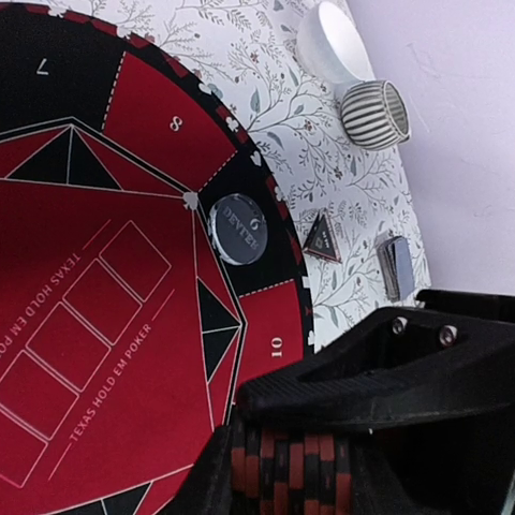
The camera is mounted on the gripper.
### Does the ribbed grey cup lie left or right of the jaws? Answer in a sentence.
From the hand's current position, the ribbed grey cup is to the right.

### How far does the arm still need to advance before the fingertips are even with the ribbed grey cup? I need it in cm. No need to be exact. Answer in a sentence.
Measured along the approach axis, the fingertips are short of the ribbed grey cup by 42 centimeters.

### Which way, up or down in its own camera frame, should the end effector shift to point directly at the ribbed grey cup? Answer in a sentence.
Pointing the TCP at the ribbed grey cup means moving it in the image up.

